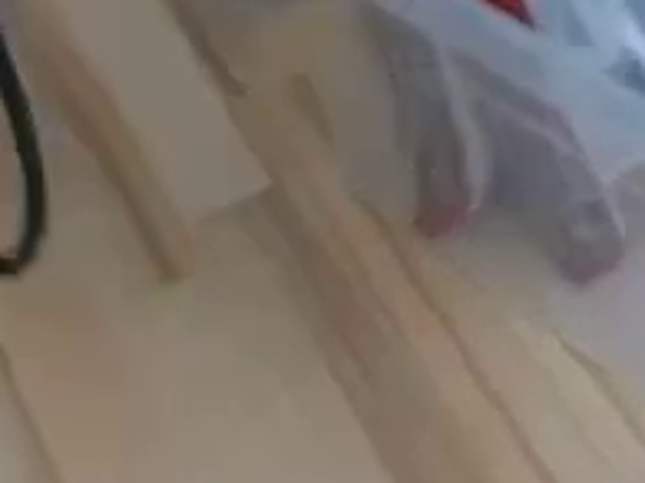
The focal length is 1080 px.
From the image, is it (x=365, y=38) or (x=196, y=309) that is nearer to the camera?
(x=365, y=38)

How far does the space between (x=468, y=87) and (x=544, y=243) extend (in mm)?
79

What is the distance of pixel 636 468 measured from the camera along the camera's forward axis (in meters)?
0.41

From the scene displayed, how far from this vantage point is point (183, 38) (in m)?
0.53

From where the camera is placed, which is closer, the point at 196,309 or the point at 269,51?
the point at 196,309

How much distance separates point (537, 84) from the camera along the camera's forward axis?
1.049 ft

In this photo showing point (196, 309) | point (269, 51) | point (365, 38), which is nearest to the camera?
point (365, 38)

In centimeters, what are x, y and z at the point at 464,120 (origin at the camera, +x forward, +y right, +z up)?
(39.8, 4.8, 4.1)

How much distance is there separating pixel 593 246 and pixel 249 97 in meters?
0.18

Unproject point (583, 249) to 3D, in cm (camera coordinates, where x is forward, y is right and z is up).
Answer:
(40.4, 9.2, -0.4)

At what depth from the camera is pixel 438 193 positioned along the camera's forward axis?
1.462 ft

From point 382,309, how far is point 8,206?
0.17 metres

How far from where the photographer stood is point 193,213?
470 mm

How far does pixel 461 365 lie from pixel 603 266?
0.07 m

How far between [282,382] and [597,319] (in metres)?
0.12

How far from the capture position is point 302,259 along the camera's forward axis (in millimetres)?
459

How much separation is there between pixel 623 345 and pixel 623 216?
0.09 m

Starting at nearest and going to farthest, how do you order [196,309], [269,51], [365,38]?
[365,38]
[196,309]
[269,51]

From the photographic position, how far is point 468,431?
0.42 metres

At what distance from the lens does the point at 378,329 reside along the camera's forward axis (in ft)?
1.45

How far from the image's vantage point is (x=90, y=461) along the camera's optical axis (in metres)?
0.40

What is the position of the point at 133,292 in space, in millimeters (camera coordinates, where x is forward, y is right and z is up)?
(447, -79, -22)
